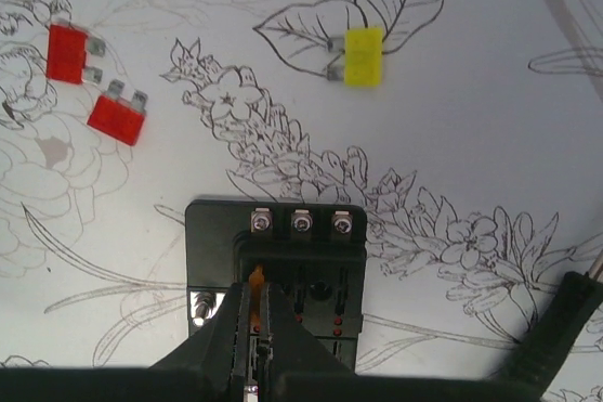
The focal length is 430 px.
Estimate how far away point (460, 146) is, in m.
0.157
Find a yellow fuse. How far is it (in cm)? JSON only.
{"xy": [363, 42], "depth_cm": 14.7}
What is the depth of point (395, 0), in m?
0.144
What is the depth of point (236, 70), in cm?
15.4
